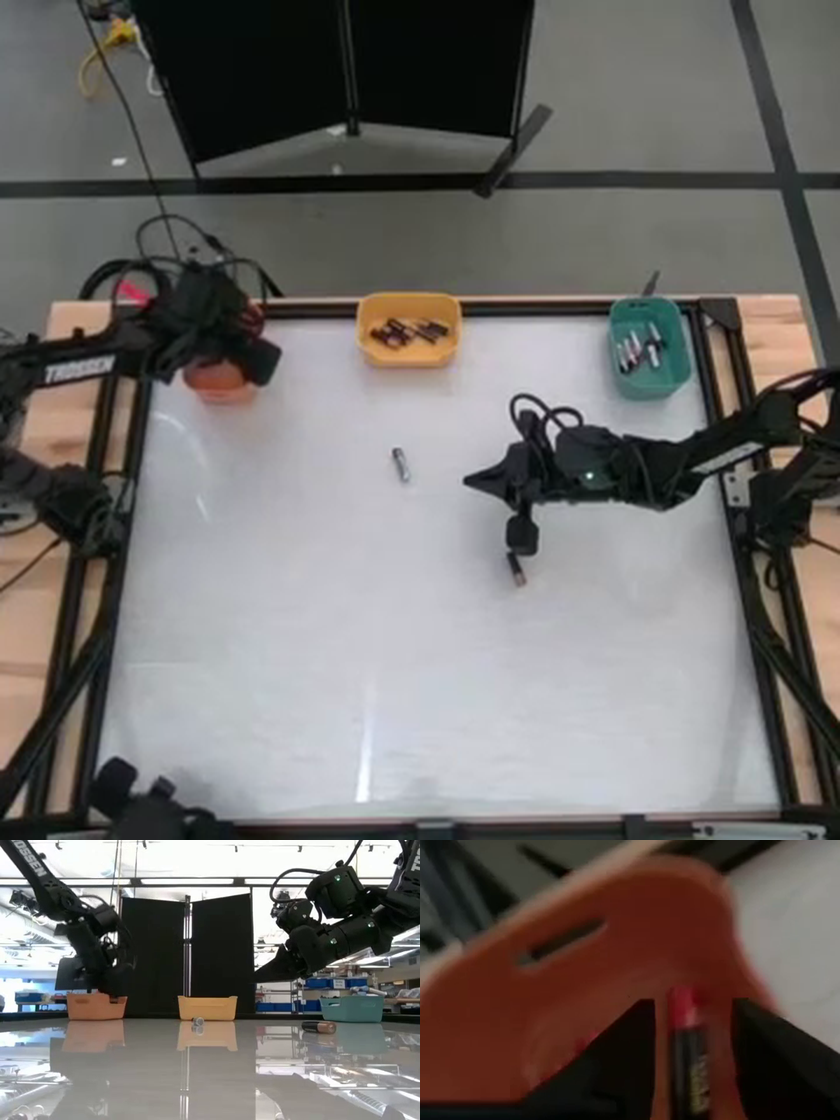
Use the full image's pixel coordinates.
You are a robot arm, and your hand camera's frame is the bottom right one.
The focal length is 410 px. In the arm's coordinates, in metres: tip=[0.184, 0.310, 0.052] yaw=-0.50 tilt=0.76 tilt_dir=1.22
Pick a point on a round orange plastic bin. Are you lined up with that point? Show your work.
Round orange plastic bin: at (500, 1005)
Where the gripper would land if lowered straight down: (693, 1030)
Error right in the picture ≈ -0.063 m
Error up in the picture ≈ 0.010 m
Picture right, in the arm's axes = (cos(yaw), sin(yaw)) = (cos(-0.50), sin(-0.50)) = (0.878, -0.479)
Picture up, in the arm's axes = (-sin(yaw), cos(yaw)) = (0.479, 0.878)
Move = error right × picture right + error up × picture up = -0.063 × (0.878, -0.479) + 0.010 × (0.479, 0.878) = (-0.051, 0.039) m
Target = tip + move = (0.184, 0.310) + (-0.051, 0.039) = (0.133, 0.349) m
Length of the move = √((-0.051)² + 0.039²) = 0.064 m
Lined up (within 0.02 m)? 0.064 ≥ 0.02, so no
